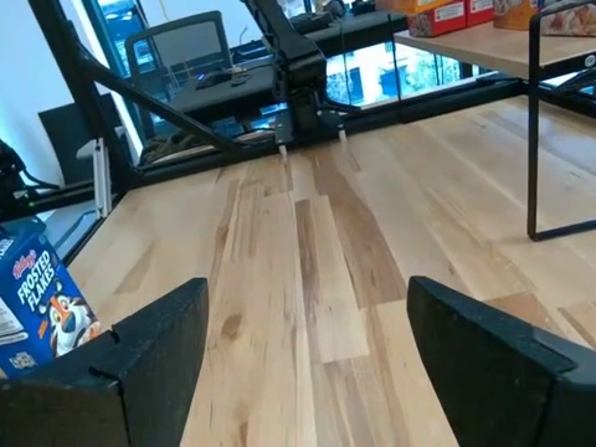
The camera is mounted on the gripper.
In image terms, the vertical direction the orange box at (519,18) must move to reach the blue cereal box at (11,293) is down.
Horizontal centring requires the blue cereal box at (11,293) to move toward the right.
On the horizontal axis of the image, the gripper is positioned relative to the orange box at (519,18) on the left.
